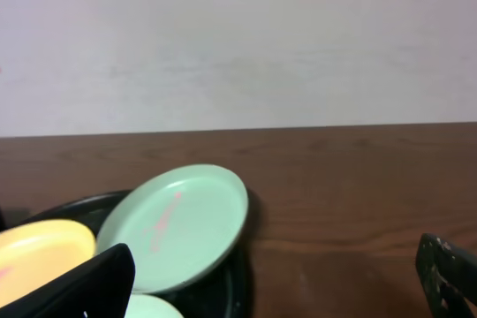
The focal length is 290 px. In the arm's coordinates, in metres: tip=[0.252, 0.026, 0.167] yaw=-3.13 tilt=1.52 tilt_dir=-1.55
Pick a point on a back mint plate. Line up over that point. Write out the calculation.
Back mint plate: at (177, 224)
Going straight down, the gripper lands: below the image
Error right in the image ≈ -0.127 m
Error up in the image ≈ 0.208 m
Image right, in the arm's axes = (cos(yaw), sin(yaw)) = (cos(-3.13), sin(-3.13)) = (-1.000, -0.012)
Image up, in the arm's axes = (-sin(yaw), cos(yaw)) = (0.012, -1.000)
Move = error right · image right + error up · image up = -0.127 · (-1.000, -0.012) + 0.208 · (0.012, -1.000) = (0.129, -0.206) m
Goal = tip + move = (0.252, 0.026) + (0.129, -0.206) = (0.381, -0.180) m
Distance to move = √(0.129² + (-0.206)²) = 0.243 m
Lined up before moving (within 0.02 m)? 0.243 ≥ 0.02, so no
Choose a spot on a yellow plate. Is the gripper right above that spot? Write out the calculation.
Yellow plate: at (31, 252)
Going straight down, the gripper lands: below the image
Error right in the image ≈ -0.310 m
Error up in the image ≈ 0.187 m
Image right, in the arm's axes = (cos(yaw), sin(yaw)) = (cos(-3.13), sin(-3.13)) = (-1.000, -0.012)
Image up, in the arm's axes = (-sin(yaw), cos(yaw)) = (0.012, -1.000)
Move = error right · image right + error up · image up = -0.310 · (-1.000, -0.012) + 0.187 · (0.012, -1.000) = (0.312, -0.183) m
Goal = tip + move = (0.252, 0.026) + (0.312, -0.183) = (0.564, -0.157) m
Distance to move = √(0.312² + (-0.183)²) = 0.362 m
Lined up (within 0.02 m)? 0.362 ≥ 0.02, so no
